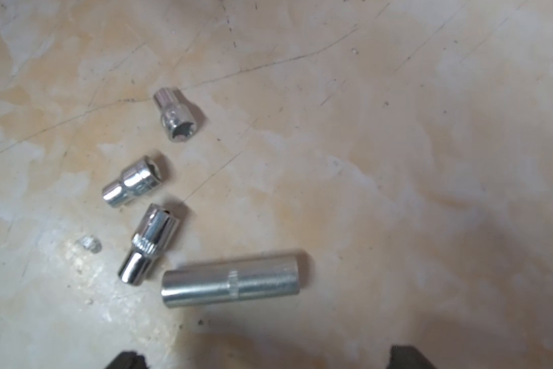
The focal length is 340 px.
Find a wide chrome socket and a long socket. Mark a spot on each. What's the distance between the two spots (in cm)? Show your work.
Wide chrome socket: at (159, 223), depth ≈ 11.9 cm
Long socket: at (255, 279), depth ≈ 11.4 cm
Gap across the image ≈ 3.7 cm
Depth gap = 11.9 - 11.4 = 0.5 cm
Distance = √(gap across the image² + depth gap²) = √(3.7² + 0.5²) = 3.7 cm
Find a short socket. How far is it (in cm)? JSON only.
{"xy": [180, 124], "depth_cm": 12.3}
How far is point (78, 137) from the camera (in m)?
0.133
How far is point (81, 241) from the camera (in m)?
0.127
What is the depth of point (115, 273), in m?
0.125
